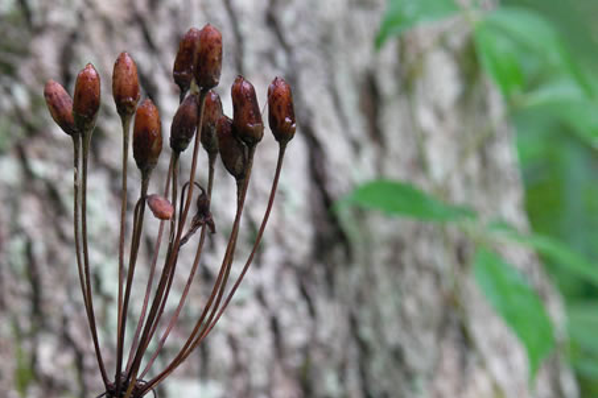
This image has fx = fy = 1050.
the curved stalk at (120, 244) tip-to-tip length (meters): 0.035
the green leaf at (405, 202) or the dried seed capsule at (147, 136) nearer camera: dried seed capsule
